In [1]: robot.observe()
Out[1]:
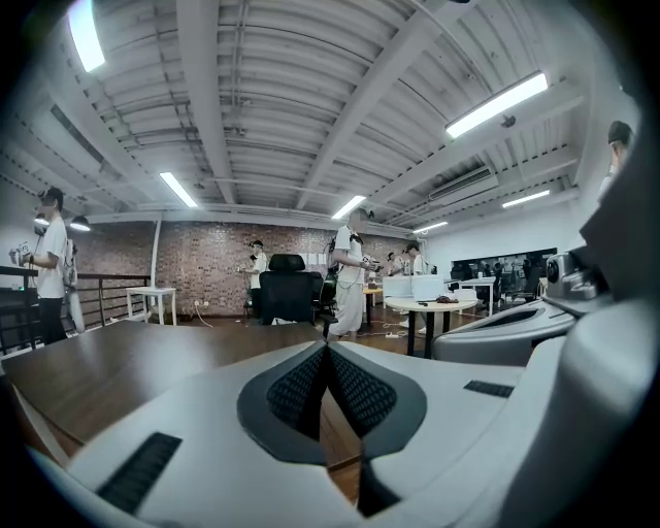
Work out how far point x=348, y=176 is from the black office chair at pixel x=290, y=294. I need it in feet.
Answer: approximately 8.7 ft
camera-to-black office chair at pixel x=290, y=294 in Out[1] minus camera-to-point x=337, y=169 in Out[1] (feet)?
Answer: approximately -4.4 ft
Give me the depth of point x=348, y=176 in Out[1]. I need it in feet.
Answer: approximately 9.6 ft
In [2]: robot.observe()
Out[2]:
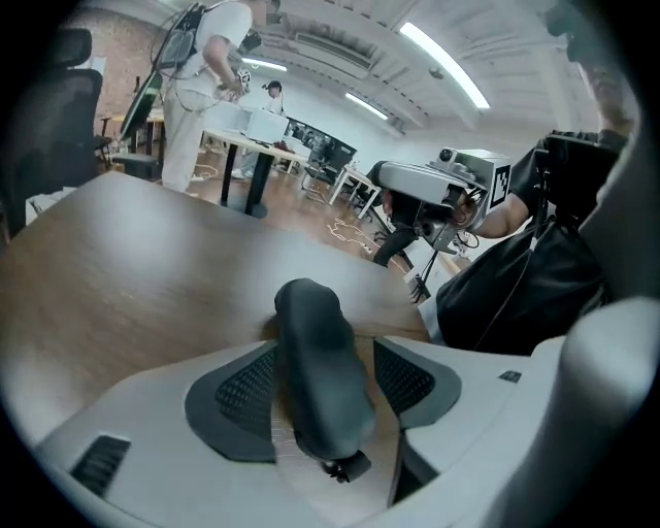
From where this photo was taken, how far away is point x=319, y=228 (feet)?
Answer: approximately 6.9 ft
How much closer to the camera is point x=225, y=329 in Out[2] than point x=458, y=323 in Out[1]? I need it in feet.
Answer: 7.2 ft
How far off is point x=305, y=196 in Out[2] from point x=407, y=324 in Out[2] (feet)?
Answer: approximately 9.3 ft
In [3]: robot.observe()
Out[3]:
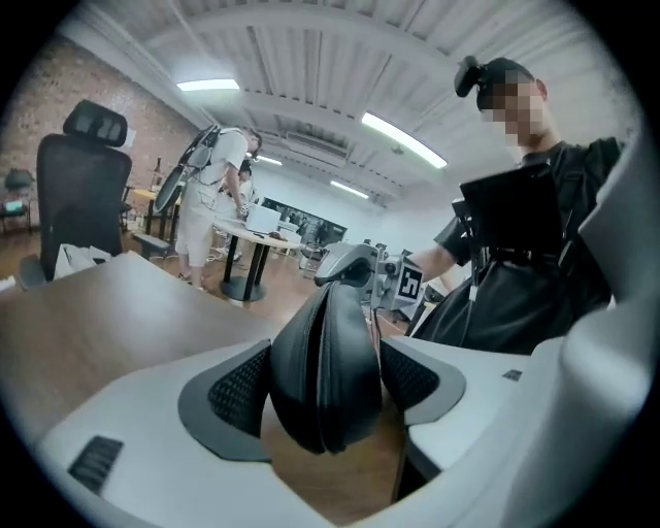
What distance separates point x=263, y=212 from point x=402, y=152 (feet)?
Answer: approximately 6.6 ft
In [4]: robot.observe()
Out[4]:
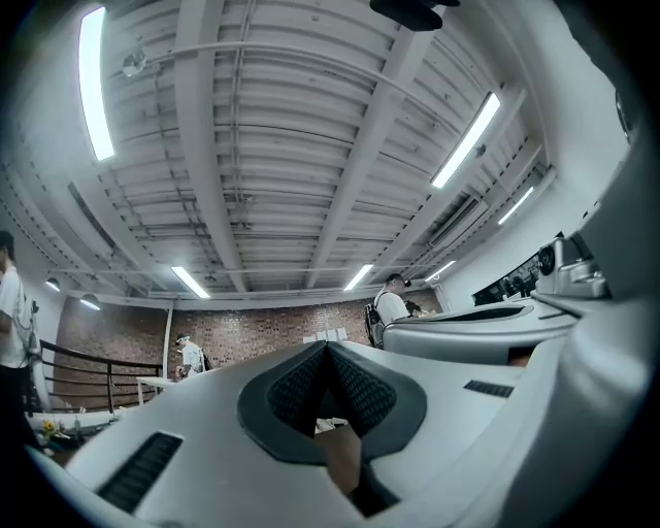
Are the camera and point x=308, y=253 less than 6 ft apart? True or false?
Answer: false
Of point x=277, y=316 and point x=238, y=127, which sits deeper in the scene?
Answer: point x=277, y=316
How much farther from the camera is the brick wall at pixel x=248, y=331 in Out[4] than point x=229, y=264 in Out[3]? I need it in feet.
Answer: 5.2 ft
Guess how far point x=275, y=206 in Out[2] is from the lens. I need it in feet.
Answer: approximately 6.5 ft
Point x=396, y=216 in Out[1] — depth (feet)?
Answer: approximately 15.2 ft
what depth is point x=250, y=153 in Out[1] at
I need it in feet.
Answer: approximately 6.8 ft
